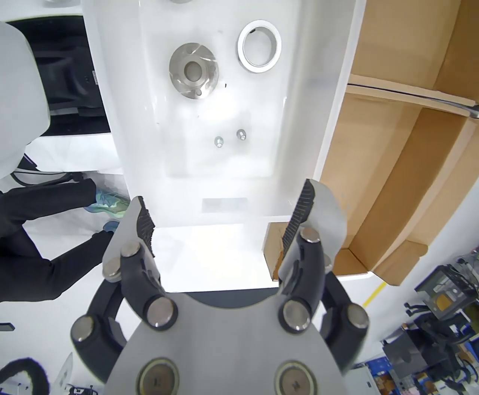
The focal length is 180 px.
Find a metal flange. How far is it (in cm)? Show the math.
Position in the image: (192, 70)
Endpoints: (169, 70), (218, 70)
Size in pixels = 218 - 169 = 49 px
Real size ≈ 5.5 cm
Depth = focal length · real size / size in pixels = 180 · 5.5 / 49 = 20.2 cm
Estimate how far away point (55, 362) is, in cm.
251.0
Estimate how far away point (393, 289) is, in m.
2.05
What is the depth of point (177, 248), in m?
0.36
